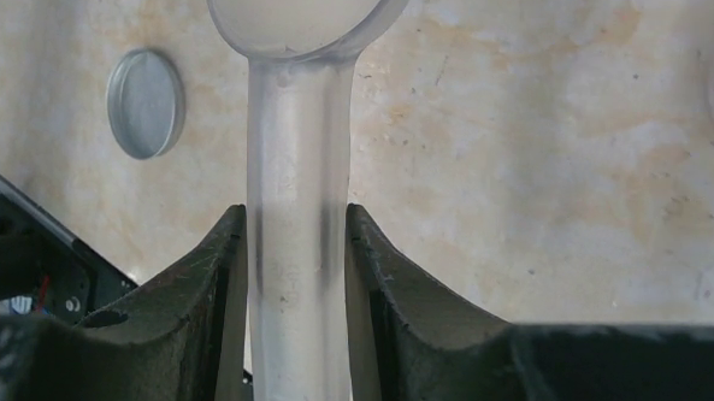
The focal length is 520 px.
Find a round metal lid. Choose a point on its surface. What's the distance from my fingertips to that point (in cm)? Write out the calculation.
Where the fingertips would meet: pixel (300, 216), depth ≈ 14.9 cm
Round metal lid: pixel (146, 87), depth ≈ 41.4 cm
Ahead = object depth - fingertip depth = 41.4 - 14.9 = 26.5 cm
Right of the fingertips ≈ -13.0 cm
Down from the fingertips ≈ -6.6 cm
Total distance = √(ahead² + right² + down²) = √(26.5² + (-13.0)² + (-6.6)²) = 30.2 cm
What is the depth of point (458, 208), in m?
0.271
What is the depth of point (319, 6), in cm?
12.9
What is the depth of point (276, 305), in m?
0.133
